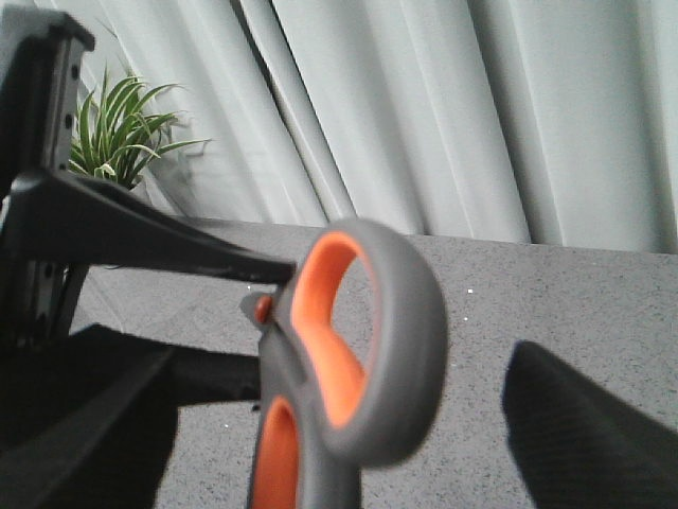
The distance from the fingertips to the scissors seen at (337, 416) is 0.038 m.
